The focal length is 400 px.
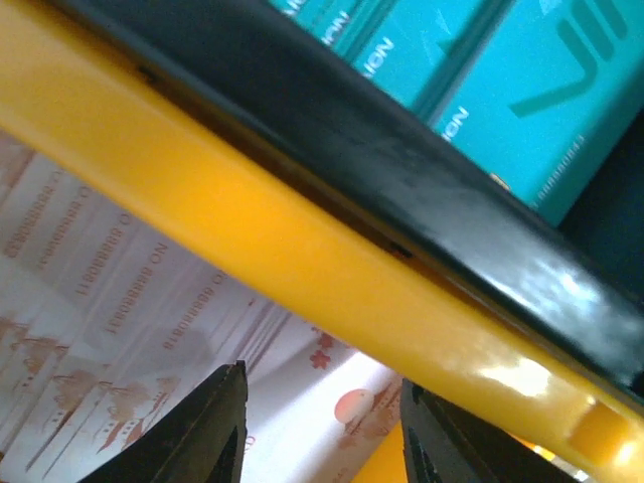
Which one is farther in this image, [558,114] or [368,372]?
[368,372]

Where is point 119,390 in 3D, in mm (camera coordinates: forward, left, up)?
(109, 56, -40)

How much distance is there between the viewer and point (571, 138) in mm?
102

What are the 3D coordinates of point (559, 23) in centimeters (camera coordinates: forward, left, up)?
(9.4, -5.8, 5.3)

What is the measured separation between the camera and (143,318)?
0.105 m

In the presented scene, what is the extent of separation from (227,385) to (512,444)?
0.055 m

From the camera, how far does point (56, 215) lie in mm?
96

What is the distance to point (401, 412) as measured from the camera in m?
0.099

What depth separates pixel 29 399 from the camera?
0.346ft

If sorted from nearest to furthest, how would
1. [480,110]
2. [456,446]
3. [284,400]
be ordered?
[456,446] → [480,110] → [284,400]

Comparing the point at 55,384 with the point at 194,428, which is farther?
the point at 55,384

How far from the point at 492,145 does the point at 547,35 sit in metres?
0.028

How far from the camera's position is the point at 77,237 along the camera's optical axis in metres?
0.098

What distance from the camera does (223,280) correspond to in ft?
0.348

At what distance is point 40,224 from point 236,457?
0.073 meters

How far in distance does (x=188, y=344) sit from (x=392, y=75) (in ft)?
0.286

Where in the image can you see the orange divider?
(302,242)

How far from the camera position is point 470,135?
97 millimetres
